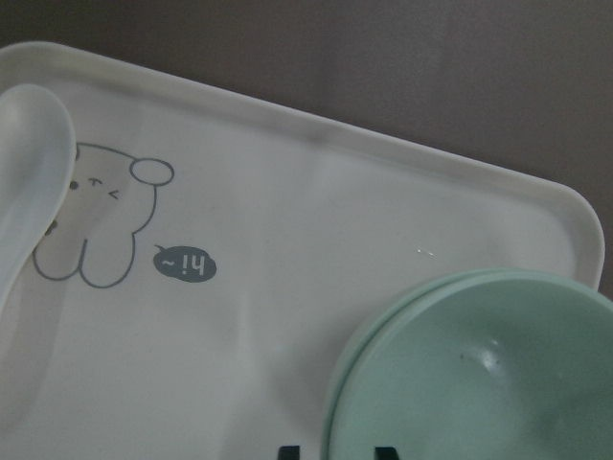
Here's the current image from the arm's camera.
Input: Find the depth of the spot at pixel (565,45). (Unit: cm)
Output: 23.6cm
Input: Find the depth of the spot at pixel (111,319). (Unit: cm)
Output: 20.1cm
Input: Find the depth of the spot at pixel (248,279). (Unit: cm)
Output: 21.0cm
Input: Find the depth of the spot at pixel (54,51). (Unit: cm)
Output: 18.7cm
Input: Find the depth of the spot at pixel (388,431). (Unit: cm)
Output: 19.1cm
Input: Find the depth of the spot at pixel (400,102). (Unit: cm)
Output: 22.2cm
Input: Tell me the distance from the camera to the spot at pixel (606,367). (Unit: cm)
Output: 18.3cm
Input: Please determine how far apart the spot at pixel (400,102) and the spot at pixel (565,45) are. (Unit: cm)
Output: 9.8cm
